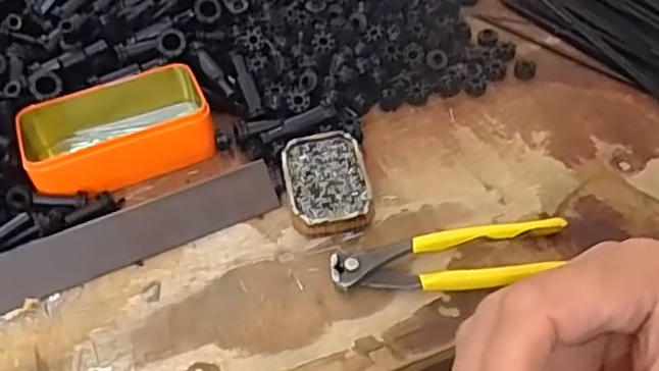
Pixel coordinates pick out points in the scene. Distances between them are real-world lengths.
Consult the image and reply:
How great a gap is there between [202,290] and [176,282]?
20mm

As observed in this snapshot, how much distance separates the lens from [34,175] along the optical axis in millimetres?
489

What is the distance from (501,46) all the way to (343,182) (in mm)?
214

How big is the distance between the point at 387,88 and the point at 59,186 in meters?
0.274

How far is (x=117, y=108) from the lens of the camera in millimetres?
554

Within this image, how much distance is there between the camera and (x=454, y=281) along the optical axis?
1.439ft

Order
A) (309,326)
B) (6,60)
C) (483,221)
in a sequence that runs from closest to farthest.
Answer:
(309,326) < (483,221) < (6,60)

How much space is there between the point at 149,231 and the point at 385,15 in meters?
0.278

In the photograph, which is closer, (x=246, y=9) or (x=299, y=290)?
(x=299, y=290)

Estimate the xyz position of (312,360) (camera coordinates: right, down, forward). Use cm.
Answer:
(-1.1, 11.0, 41.5)

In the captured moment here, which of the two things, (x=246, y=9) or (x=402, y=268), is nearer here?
(x=402, y=268)

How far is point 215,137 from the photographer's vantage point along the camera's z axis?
0.532 metres

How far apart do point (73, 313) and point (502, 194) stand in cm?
31.7

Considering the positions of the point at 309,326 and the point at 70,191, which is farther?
the point at 70,191

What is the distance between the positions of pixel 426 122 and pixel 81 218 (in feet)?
0.932

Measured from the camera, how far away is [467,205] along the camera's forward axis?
0.490m

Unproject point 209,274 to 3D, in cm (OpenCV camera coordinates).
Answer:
(-8.4, 6.3, 46.2)

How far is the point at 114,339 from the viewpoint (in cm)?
43.4

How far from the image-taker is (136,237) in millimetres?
473

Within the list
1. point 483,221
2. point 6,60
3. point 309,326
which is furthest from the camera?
point 6,60

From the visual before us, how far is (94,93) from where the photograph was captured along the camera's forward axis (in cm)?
54.4

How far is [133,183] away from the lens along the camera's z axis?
0.518 metres

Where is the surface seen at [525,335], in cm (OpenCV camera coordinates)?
(5.6, 4.3, 18.8)
